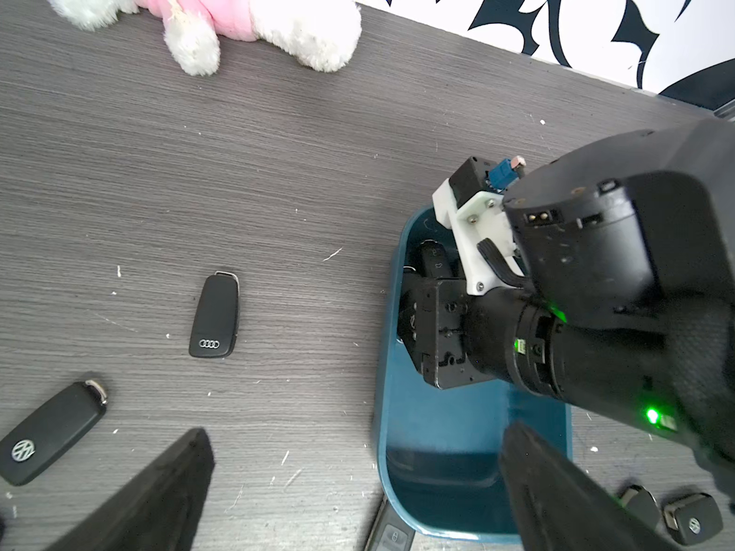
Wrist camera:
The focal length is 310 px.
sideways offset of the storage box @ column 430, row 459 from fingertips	right: 3 in
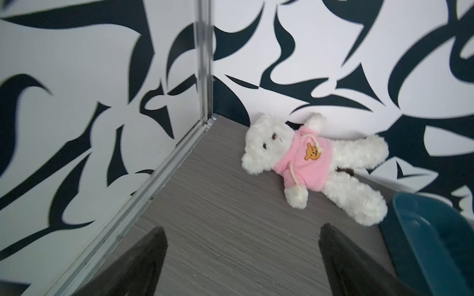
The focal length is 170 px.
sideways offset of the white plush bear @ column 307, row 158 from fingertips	right: 6 in
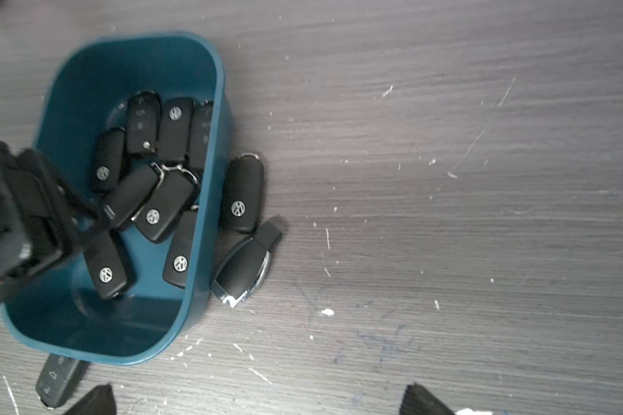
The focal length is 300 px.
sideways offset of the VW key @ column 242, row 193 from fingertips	left: 1 in
